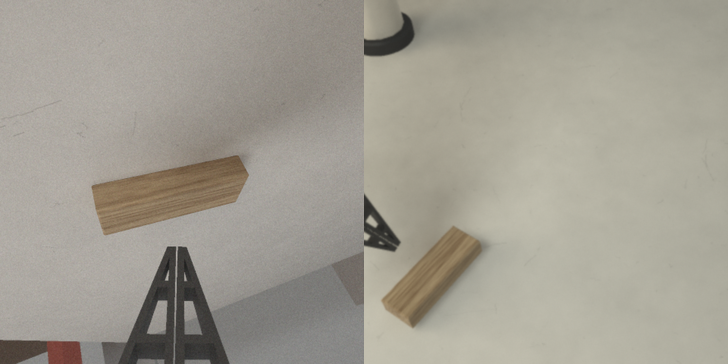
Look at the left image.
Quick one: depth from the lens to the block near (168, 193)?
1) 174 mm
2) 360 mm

1

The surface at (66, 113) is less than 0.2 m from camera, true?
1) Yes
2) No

1

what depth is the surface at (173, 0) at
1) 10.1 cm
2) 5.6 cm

1

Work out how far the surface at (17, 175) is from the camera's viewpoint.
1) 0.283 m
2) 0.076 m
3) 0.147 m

3

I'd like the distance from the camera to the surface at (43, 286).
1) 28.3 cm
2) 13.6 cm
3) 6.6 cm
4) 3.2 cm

1

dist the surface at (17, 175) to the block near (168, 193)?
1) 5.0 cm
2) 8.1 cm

2

